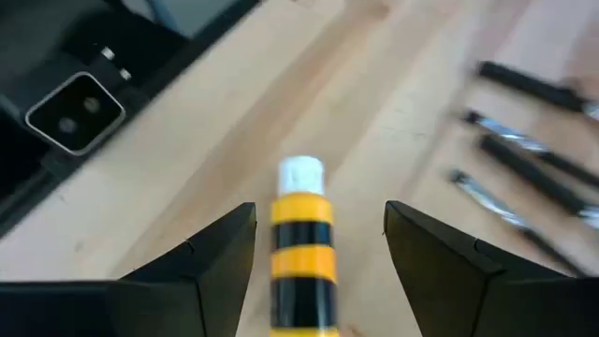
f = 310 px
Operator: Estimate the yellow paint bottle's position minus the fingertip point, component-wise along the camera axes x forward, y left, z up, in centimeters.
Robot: (3.6, 0.8, -2.4)
